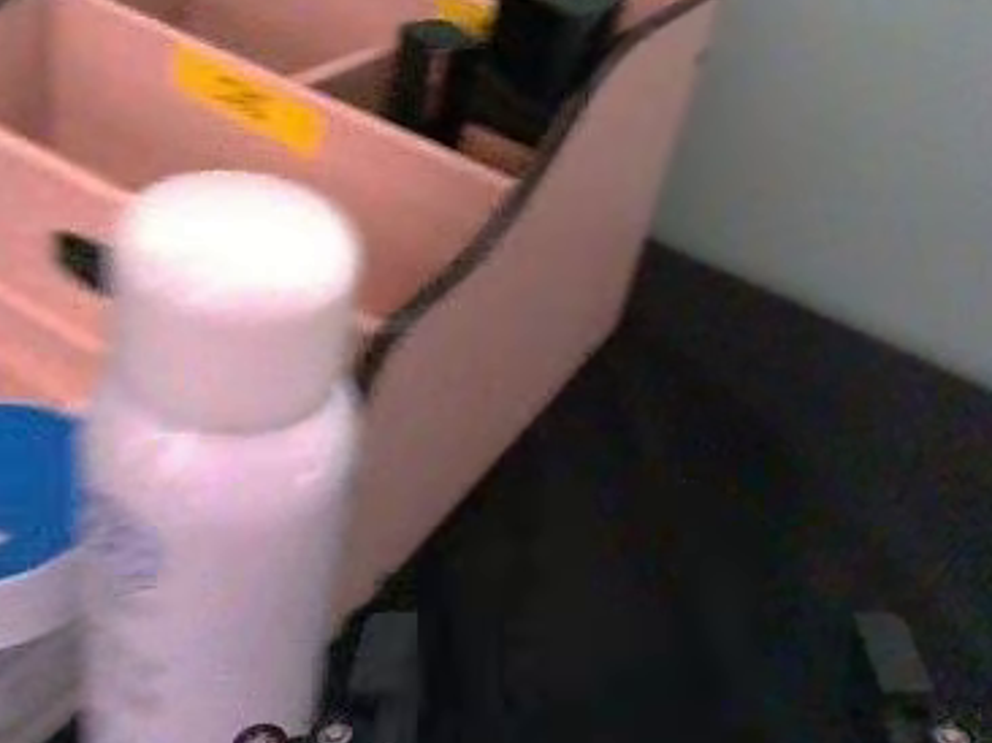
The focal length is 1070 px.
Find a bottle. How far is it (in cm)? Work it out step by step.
Position in the image: (220, 418)
Opposite edges: (83, 524), (346, 528)
Span in the image = sqrt((346 - 83)^2 + (528 - 524)^2) = 263 px
Physical span: about 4.1 cm
Depth = focal length * physical span / span in the image = 1070 * 4.1 / 263 = 16.7 cm
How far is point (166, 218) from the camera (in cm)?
15.1
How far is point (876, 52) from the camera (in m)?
0.42
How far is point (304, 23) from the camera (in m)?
0.35
